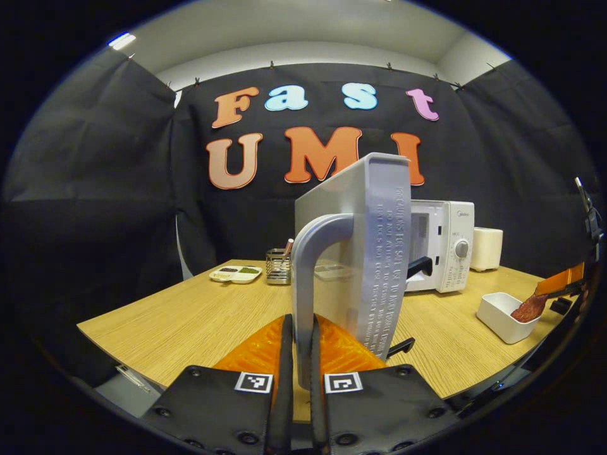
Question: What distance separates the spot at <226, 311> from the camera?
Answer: ~36.4 cm

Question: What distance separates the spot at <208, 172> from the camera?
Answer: ~93.1 cm

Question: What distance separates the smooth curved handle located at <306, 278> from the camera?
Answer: ~10.5 cm

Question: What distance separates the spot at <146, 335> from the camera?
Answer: ~21.2 cm

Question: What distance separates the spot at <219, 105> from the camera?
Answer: ~89.6 cm

